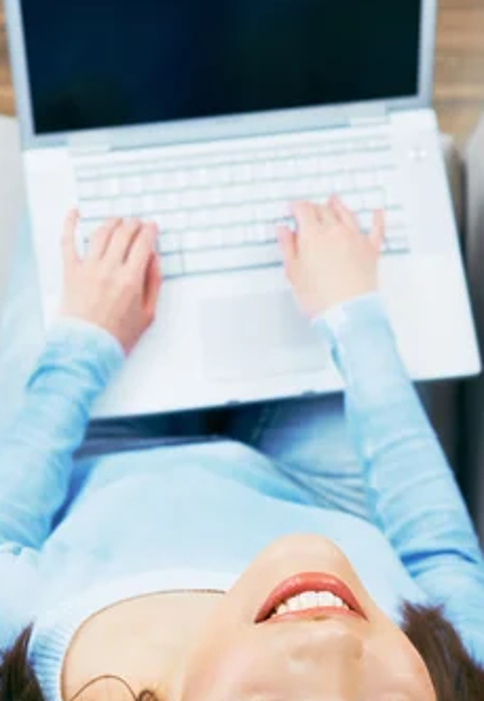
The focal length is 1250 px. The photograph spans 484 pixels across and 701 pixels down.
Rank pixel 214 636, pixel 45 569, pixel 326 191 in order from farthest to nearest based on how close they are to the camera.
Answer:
1. pixel 326 191
2. pixel 45 569
3. pixel 214 636

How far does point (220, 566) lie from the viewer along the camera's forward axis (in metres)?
1.02

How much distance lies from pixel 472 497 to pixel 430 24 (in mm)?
495

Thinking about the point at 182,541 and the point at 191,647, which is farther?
the point at 182,541

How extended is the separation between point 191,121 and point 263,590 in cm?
55

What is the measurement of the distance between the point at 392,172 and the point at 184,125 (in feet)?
0.70

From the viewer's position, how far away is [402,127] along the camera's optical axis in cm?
126

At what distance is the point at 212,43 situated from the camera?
1.22m

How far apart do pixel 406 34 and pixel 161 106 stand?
9.9 inches

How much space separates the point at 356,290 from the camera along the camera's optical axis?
1.16 m

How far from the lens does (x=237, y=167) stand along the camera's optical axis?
1.24 meters

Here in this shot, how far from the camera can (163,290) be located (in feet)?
3.99

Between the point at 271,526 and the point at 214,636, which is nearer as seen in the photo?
the point at 214,636

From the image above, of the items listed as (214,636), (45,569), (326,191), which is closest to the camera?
(214,636)

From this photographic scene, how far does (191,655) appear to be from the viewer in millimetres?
862

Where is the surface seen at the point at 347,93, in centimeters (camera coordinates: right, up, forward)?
(11, 26, 126)

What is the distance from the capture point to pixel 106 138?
4.09 feet

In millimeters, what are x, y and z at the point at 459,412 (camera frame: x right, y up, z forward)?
(239, -69, 1366)

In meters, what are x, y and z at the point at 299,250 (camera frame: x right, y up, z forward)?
(0.06, 0.10, 1.21)

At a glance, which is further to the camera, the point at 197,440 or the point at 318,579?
the point at 197,440

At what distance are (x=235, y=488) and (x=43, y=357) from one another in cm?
22

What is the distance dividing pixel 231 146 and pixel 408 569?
45 cm

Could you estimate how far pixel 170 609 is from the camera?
97 centimetres
